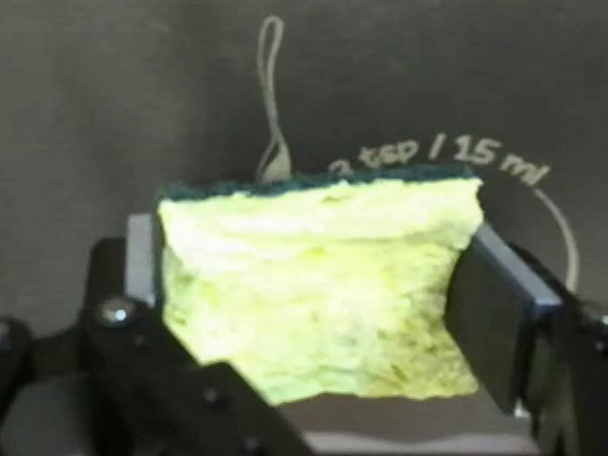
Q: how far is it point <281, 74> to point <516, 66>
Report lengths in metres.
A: 0.045 m
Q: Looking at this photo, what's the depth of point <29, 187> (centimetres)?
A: 19.3 cm
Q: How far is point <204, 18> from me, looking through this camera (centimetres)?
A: 16.3 cm
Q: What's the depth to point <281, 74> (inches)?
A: 6.6 in
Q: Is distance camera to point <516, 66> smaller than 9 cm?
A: no
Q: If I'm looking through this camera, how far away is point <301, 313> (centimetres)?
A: 16.1 cm
